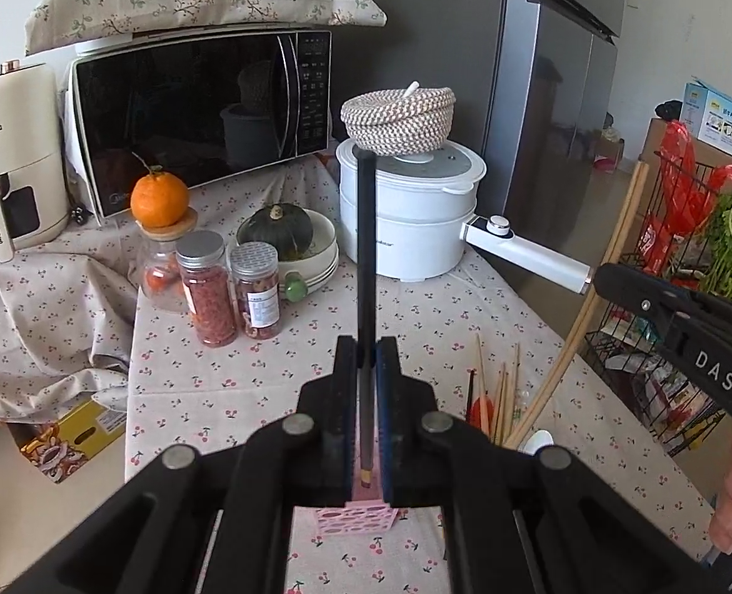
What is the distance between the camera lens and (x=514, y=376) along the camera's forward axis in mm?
463

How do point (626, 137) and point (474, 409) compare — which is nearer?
point (474, 409)

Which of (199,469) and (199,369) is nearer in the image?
(199,469)

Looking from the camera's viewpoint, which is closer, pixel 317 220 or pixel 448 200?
pixel 448 200

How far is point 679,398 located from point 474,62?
66.8cm

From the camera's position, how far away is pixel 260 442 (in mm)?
76

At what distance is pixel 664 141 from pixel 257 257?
23.23 inches

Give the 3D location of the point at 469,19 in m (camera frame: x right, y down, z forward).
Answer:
(0.188, -0.490, 0.540)

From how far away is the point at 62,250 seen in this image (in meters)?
0.458

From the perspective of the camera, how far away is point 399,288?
1.948ft

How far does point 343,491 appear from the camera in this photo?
2.84 inches

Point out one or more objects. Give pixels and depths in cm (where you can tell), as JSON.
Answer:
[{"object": "bowl", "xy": [322, 255], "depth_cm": 52.5}, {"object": "black chopstick", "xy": [363, 246]}, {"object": "microwave", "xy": [195, 124], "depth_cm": 50.2}, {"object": "white spoon", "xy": [535, 444]}, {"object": "white pot", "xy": [409, 217], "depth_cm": 51.6}, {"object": "pink basket", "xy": [360, 513], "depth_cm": 27.2}]

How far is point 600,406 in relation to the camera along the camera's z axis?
417mm

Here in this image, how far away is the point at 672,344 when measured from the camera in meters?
0.102

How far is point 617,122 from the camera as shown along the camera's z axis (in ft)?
6.914

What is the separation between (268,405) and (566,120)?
0.858 m

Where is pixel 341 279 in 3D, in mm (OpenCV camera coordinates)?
(-38, -27, 601)

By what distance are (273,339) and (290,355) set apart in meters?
0.035
